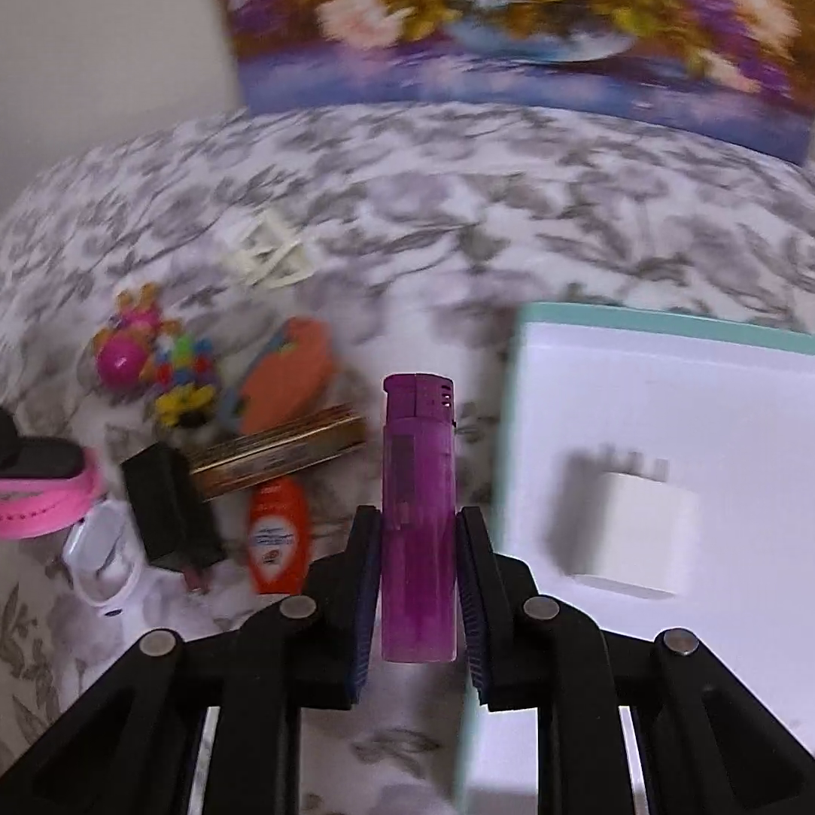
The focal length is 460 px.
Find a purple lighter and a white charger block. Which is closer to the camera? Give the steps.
Purple lighter: at (418, 426), depth ≈ 12.3 cm
White charger block: at (640, 524), depth ≈ 15.3 cm
Comparison: 12.3 < 15.3
Closer: purple lighter
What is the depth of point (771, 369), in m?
0.199
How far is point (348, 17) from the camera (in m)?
0.320
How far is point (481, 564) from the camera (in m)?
0.094
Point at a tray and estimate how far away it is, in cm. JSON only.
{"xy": [799, 439], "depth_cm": 17.9}
